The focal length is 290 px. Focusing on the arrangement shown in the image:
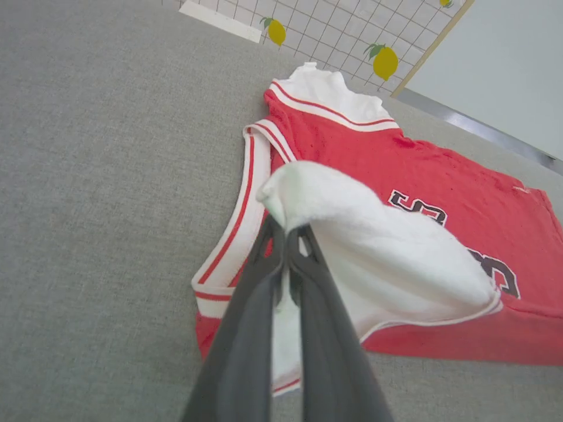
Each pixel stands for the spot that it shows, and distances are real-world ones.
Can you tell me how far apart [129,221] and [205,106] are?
0.428 feet

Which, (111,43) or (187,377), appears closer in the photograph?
(187,377)

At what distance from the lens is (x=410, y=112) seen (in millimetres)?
418

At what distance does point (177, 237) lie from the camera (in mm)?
194

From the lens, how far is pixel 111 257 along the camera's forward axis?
0.571 feet

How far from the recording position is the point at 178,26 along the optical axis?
32.4 centimetres

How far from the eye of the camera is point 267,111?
0.944 feet

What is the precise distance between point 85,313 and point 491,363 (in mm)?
304

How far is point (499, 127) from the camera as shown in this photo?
1212 millimetres

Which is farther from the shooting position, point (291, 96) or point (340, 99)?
point (340, 99)

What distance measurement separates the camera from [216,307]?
0.589 feet

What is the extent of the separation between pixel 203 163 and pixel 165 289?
0.102 m

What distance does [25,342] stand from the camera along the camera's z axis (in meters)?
0.142

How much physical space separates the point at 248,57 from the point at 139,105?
16.1 cm

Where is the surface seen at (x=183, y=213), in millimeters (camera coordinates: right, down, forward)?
(-70, 2, 203)

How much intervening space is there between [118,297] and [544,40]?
1368 millimetres

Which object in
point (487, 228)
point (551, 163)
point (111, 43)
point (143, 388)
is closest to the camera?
point (143, 388)

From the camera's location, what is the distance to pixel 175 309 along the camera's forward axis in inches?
6.83

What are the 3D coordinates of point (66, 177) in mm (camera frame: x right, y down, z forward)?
(-146, -23, 187)

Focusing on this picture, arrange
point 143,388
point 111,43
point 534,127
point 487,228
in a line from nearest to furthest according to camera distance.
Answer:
1. point 143,388
2. point 111,43
3. point 487,228
4. point 534,127

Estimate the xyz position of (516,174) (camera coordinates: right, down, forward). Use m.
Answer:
(0.361, -0.056, 0.436)

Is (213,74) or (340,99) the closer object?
(213,74)

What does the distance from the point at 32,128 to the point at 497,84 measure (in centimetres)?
137.7
